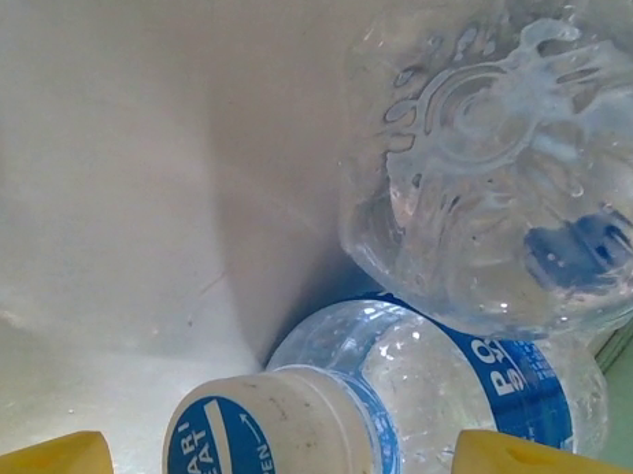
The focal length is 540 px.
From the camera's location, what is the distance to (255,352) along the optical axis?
0.130 metres

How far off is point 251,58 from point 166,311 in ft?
0.163

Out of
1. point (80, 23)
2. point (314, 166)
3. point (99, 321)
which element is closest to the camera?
point (80, 23)

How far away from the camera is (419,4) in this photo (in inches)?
4.49

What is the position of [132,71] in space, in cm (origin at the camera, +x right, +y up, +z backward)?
(-2.7, 2.4, -7.7)

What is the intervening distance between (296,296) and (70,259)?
0.061 meters

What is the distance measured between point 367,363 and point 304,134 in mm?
50

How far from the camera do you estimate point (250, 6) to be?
0.282 feet

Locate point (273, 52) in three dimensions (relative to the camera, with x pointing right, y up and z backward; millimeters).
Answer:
(-8, 32, -93)

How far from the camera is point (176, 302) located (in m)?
0.103

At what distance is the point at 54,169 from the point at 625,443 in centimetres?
52.5

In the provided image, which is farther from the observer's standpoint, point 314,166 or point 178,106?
point 314,166

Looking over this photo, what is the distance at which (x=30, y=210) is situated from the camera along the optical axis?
2.93 inches

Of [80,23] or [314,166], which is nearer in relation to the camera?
[80,23]

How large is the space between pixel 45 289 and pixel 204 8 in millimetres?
50

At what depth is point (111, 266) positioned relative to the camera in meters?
0.089

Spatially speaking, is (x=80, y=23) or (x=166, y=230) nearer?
(x=80, y=23)

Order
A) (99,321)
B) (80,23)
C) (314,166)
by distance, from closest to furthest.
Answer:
(80,23) → (99,321) → (314,166)

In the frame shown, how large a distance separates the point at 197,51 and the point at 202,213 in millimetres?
29

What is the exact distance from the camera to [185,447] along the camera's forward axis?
8.3 centimetres

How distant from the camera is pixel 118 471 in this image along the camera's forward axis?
0.375ft

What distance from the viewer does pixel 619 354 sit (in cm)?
51.2

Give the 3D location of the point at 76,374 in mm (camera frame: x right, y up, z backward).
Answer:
(-44, -25, -94)
